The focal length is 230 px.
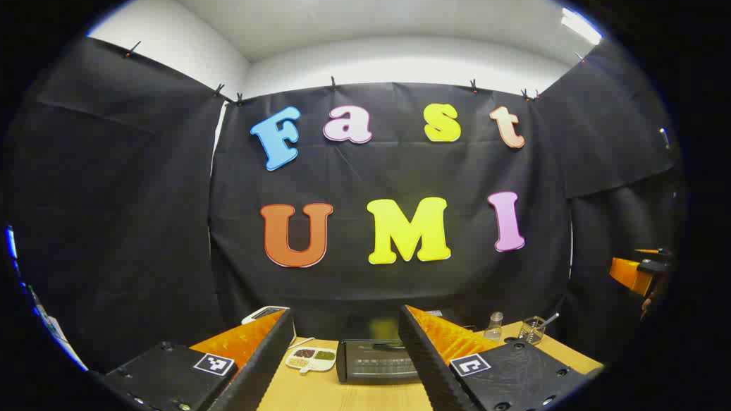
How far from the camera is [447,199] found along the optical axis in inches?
33.48

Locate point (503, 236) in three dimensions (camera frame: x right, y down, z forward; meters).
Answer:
(0.567, 0.136, 0.789)

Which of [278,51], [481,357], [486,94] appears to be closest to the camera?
[481,357]

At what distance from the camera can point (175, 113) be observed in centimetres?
65.3

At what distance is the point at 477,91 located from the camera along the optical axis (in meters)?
0.953

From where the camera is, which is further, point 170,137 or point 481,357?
point 170,137

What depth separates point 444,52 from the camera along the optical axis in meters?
1.156

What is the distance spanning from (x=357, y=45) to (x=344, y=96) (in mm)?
914

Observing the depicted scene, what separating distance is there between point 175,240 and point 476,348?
983 millimetres

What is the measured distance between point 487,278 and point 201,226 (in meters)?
1.213

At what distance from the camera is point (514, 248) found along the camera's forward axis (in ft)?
2.541

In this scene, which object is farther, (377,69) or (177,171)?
(377,69)

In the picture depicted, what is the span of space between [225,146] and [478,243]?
121.3 centimetres

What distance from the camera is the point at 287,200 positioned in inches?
34.33

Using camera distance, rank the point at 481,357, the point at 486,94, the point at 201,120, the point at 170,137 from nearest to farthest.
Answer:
the point at 481,357, the point at 170,137, the point at 201,120, the point at 486,94

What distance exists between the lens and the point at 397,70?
3.969 ft

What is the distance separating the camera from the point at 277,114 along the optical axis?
0.932m

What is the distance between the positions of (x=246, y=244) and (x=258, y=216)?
0.148 metres

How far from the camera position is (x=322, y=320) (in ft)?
2.473

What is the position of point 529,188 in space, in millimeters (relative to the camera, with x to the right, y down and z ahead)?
(744, -94, 818)

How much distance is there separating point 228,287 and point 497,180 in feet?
4.188

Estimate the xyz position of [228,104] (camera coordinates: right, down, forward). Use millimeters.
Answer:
(-715, -626, 929)

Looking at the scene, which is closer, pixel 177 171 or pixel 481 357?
pixel 481 357
